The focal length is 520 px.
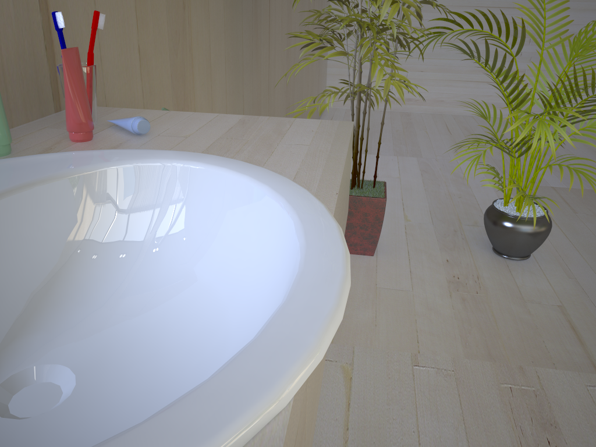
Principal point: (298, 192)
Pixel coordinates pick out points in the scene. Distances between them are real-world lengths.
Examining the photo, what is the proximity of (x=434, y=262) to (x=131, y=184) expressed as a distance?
1.64 metres

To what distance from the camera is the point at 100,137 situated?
30.8 inches

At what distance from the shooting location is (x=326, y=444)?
121 cm

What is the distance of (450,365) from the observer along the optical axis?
4.87ft

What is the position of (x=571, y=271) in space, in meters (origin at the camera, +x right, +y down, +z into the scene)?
(1.36, 0.39, 2.57)

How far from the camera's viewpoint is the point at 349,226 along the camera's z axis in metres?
2.05

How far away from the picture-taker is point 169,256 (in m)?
0.62

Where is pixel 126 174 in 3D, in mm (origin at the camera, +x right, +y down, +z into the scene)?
(-213, -22, 639)

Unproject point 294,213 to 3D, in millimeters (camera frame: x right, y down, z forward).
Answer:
(-4, 20, 500)

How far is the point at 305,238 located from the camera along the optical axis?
446mm

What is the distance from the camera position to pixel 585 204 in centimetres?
343

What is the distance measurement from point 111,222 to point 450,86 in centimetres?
580

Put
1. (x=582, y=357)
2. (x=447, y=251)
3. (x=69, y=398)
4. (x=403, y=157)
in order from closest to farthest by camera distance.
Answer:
(x=69, y=398) < (x=582, y=357) < (x=447, y=251) < (x=403, y=157)

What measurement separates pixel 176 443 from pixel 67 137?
644mm

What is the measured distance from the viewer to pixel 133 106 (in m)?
1.23

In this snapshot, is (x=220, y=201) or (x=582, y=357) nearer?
(x=220, y=201)

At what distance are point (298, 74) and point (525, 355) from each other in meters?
2.77

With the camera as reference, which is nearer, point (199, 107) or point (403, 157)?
point (199, 107)

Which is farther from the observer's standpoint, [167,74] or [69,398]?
[167,74]

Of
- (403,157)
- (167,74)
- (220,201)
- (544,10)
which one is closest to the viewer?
(220,201)

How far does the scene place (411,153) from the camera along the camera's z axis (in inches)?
175

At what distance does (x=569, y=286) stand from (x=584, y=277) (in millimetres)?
718

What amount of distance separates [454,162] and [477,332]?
189 centimetres
